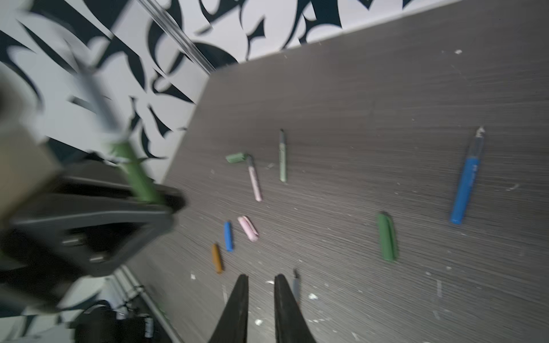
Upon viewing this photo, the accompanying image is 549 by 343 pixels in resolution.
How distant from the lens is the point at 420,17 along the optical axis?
0.356 m

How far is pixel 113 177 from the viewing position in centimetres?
13.9

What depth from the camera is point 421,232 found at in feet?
0.810

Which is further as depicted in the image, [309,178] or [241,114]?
[241,114]

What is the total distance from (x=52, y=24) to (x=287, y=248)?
0.756 m

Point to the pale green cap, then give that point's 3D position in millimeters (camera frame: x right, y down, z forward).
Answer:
(236, 157), at (-66, -37, 485)

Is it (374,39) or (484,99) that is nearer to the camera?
(484,99)

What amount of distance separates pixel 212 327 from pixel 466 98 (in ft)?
1.781

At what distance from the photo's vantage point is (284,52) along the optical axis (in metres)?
0.548

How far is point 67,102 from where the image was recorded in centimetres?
52.0

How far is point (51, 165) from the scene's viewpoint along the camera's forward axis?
5.60 inches

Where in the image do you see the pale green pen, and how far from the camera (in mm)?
(282, 157), 404 mm

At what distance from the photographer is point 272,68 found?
0.552 metres

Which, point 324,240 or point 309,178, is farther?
point 309,178

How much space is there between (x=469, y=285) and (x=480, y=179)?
0.118 metres

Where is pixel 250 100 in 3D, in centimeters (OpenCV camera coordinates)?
(-3.5, -19.8, 55.5)

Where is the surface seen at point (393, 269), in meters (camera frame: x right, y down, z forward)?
(0.171, 0.117, 0.249)

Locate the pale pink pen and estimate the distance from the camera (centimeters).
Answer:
(255,183), 42.1 centimeters

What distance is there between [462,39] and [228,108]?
0.520 meters

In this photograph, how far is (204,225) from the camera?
1.564 ft
